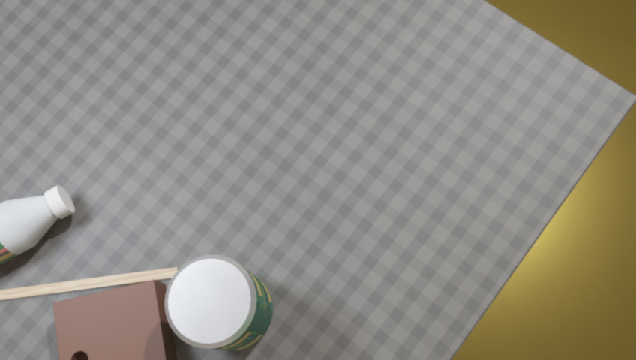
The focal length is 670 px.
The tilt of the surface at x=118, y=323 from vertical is 90 degrees.
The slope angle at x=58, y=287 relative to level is 1 degree.
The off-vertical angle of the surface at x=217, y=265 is 90 degrees.
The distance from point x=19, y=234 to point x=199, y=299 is 211 millimetres.
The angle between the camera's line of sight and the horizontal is 75 degrees.
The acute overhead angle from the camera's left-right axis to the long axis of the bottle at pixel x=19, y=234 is 29 degrees.
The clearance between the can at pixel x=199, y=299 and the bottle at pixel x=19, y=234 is 144 millimetres.
